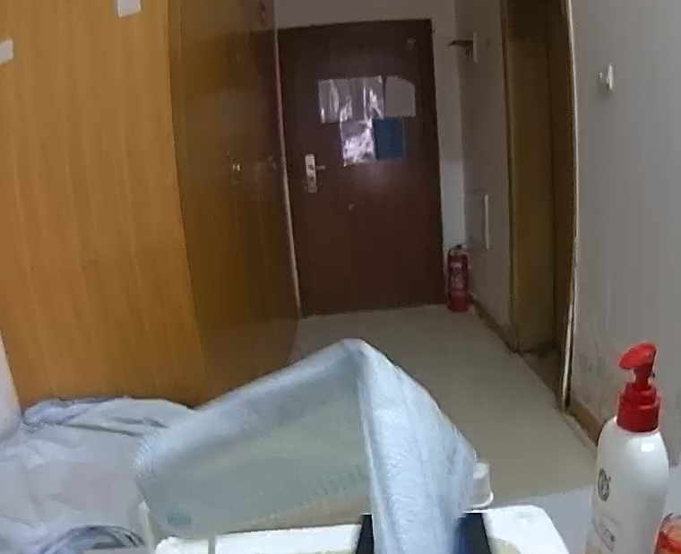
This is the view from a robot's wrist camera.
In the real scene, point (494,379) and point (593,259) are separated by 0.89 m, point to point.
The camera is separated from point (41,225) by 1.24 m.
The scene depth at point (250,331) is 2.00 m.
The z-distance from the camera to point (360,103) is 3.59 m.
The range from the camera to point (566,402) is 2.09 m.
